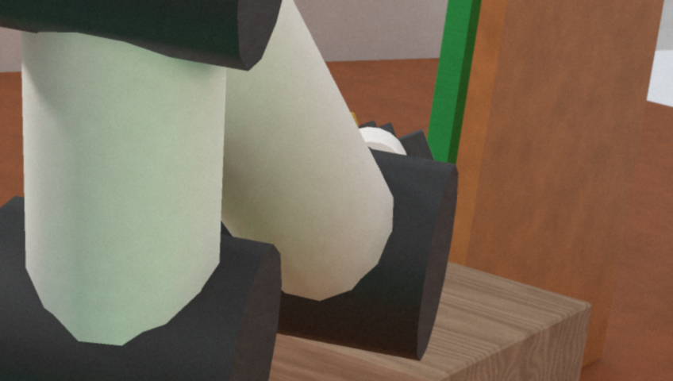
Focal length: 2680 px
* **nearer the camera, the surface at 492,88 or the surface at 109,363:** surface at 109,363
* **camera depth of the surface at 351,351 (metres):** 2.85
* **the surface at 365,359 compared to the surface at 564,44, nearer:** surface at 365,359
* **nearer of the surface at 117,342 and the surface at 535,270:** surface at 117,342
